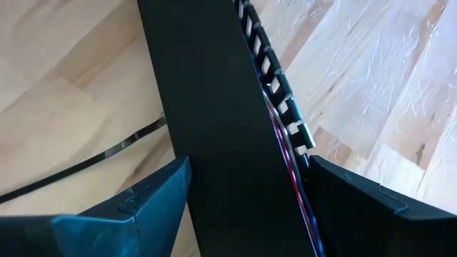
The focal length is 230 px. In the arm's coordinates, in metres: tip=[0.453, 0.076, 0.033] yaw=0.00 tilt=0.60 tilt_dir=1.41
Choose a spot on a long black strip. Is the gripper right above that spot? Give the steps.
Long black strip: pixel (159, 123)
Where the gripper would land: (251, 168)
Offset right in the picture ≈ -0.053 m
Offset up in the picture ≈ 0.033 m
Picture right, in the arm's axes = (cos(yaw), sin(yaw)) = (cos(0.00), sin(0.00)) = (1.000, 0.000)
Picture up, in the arm's axes = (-sin(yaw), cos(yaw)) = (0.000, 1.000)
Move = offset right * picture right + offset up * picture up = -0.053 * (1.000, 0.000) + 0.033 * (0.000, 1.000) = (-0.053, 0.033) m
New position = tip + move = (0.453, 0.076) + (-0.053, 0.033) = (0.400, 0.109) m
Length of the move = sqrt((-0.053)^2 + 0.033^2) = 0.062 m
Lined up (within 0.02 m)? 0.062 >= 0.02, so no
